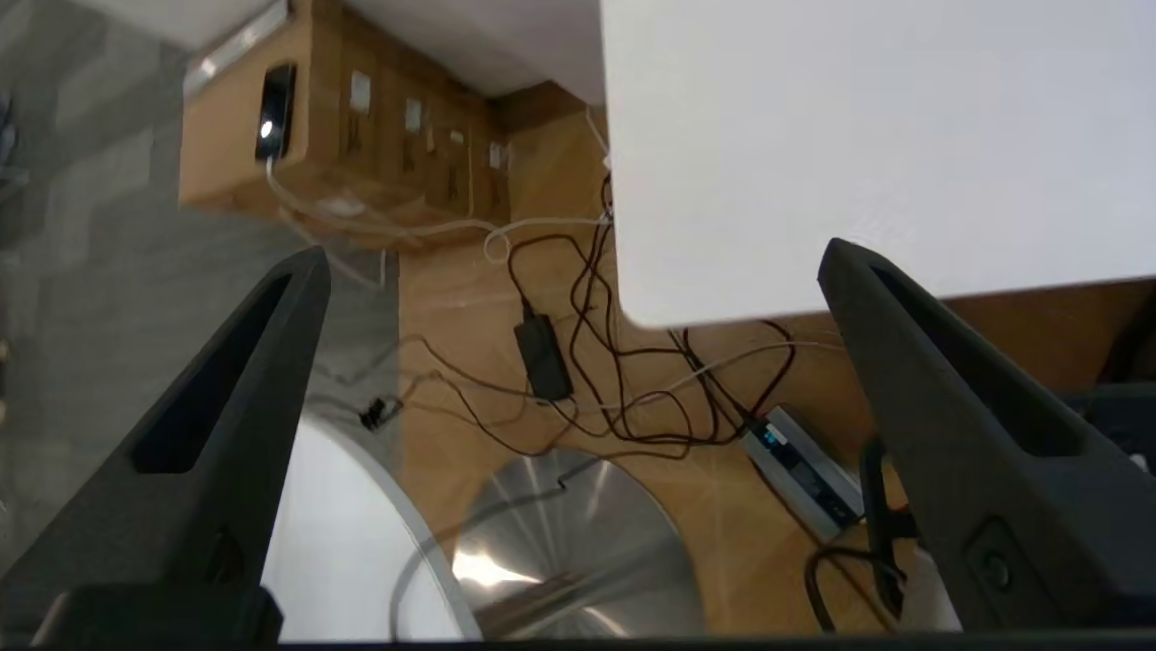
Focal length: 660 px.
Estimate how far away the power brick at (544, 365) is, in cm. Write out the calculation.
Real size: about 21.6 cm
Endpoints: (528, 309), (555, 400)
Apparent size = sqrt((555 - 528)^2 + (400 - 309)^2) = 95 px
Distance from the camera = focal length * real size / apparent size = 660 * 21.6 / 95 = 150.1 cm
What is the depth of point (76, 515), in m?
0.069
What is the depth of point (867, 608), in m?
1.044
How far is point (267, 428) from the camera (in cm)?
8.9
